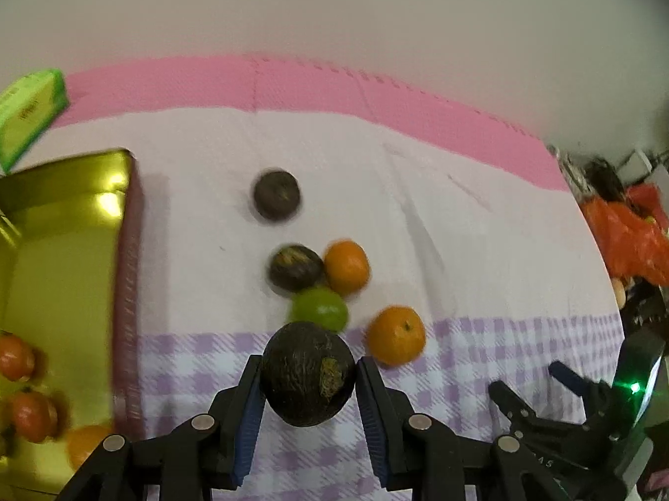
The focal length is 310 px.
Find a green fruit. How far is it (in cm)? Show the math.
Location: (320, 306)
Endpoints: (292, 301), (348, 313)
Size in pixels = sqrt((348 - 292)^2 + (313 - 301)^2) = 57 px
Actual size: about 3.4 cm
Distance = focal length * actual size / size in pixels = 310 * 3.4 / 57 = 18.5 cm
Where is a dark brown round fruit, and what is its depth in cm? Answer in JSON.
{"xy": [307, 375], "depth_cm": 10.1}
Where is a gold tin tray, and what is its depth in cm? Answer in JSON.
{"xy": [70, 210], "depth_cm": 19.0}
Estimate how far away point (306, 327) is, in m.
0.115
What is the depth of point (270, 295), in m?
0.207
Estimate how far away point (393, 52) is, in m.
0.351
